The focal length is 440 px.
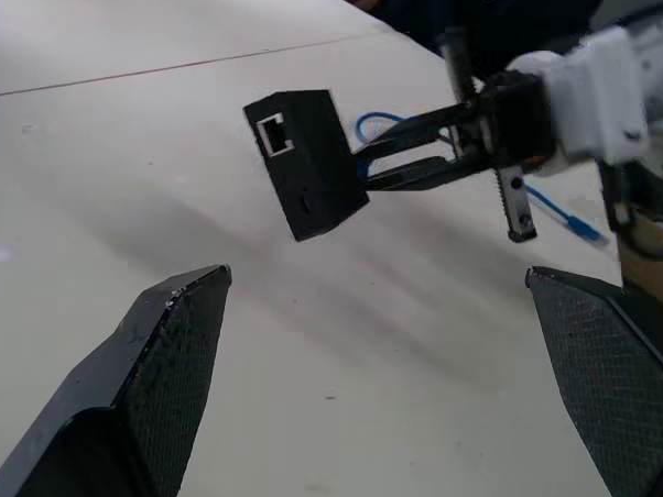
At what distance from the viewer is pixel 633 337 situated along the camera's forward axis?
6.5 cm

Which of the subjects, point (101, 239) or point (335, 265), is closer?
point (101, 239)

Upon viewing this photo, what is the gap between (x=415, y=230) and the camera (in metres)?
0.29

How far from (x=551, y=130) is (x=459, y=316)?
108 millimetres

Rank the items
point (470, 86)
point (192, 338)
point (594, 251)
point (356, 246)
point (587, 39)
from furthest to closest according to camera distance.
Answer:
point (594, 251), point (356, 246), point (470, 86), point (587, 39), point (192, 338)

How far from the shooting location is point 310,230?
0.18 metres

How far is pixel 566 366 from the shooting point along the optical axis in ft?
0.28

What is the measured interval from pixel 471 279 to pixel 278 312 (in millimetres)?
135

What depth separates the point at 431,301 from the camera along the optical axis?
240mm

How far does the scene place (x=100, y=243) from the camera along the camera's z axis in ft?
0.61

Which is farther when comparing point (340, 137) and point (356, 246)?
point (356, 246)

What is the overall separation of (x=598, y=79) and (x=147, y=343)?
18.7 centimetres

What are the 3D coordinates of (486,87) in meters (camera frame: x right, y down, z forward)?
(0.071, -0.074, 0.196)

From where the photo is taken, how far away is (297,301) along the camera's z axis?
0.671 feet

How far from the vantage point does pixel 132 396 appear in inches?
2.37

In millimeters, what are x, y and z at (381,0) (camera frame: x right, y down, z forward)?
(82, -409, 703)

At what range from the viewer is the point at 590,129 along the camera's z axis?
0.578 feet

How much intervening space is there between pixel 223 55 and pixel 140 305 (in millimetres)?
337

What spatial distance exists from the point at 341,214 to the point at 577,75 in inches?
4.42

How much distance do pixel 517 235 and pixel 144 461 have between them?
206mm

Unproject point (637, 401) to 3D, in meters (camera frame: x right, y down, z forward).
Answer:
(0.046, 0.023, 0.064)

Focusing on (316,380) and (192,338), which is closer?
(192,338)

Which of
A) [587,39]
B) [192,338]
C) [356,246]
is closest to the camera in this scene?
[192,338]
